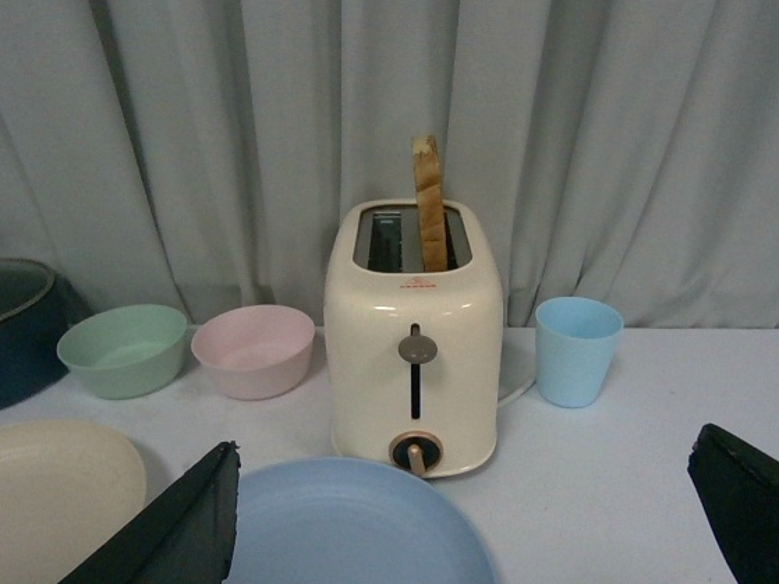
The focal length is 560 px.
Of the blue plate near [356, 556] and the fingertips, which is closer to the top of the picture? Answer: The fingertips.
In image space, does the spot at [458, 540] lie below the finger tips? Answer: Yes.
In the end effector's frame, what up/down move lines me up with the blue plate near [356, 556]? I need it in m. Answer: 0.252m down.
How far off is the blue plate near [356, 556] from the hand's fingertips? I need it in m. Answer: Approximately 0.303m.
